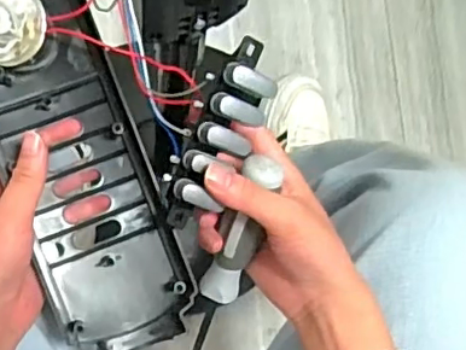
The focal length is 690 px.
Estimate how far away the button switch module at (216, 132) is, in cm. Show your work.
Edge pixels: (252, 37), (178, 227)
Actual span ≈ 11.9 cm
Span in the image = sqrt((252 - 178)^2 + (227 - 37)^2) = 204 px
Depth = focal length * actual span / span in the image = 690 * 11.9 / 204 = 40.2 cm
